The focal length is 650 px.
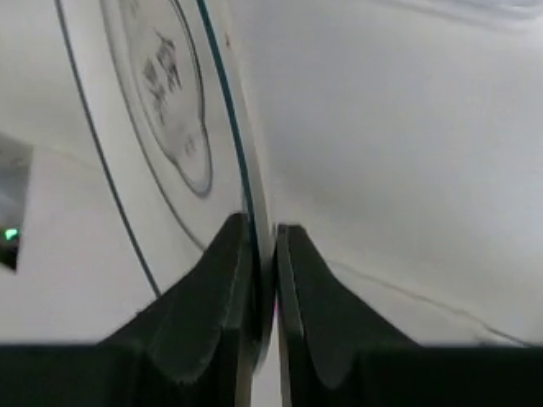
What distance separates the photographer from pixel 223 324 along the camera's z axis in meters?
0.090

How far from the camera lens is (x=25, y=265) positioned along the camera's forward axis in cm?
61.9

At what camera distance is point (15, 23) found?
1.837 ft

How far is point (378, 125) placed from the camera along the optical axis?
456 millimetres

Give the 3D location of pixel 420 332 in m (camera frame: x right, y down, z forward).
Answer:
(0.110, 0.094, 0.485)

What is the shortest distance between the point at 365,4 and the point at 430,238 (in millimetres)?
172

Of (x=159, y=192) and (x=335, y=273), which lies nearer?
(x=159, y=192)

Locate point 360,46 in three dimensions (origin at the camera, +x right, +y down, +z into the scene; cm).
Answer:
(6.2, -11.0, 44.7)

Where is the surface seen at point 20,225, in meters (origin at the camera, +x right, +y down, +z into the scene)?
(-0.235, 0.020, 0.608)

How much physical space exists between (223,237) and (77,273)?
49.8 centimetres

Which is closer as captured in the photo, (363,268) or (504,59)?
(504,59)

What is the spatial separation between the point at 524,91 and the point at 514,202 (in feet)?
0.248

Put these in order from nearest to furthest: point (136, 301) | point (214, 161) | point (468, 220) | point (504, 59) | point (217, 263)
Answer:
point (217, 263)
point (214, 161)
point (504, 59)
point (468, 220)
point (136, 301)

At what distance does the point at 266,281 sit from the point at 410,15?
1.137 ft

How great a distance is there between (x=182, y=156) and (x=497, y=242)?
0.314 meters

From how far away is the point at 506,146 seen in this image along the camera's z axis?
429 mm

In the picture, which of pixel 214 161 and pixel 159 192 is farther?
pixel 159 192

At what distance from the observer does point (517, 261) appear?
17.58 inches

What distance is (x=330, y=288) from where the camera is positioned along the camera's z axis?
0.102 m

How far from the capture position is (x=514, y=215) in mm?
439

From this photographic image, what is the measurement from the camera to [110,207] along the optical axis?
562mm

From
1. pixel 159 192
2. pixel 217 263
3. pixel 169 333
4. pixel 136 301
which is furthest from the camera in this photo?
pixel 136 301

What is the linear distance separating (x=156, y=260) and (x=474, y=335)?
0.306 m
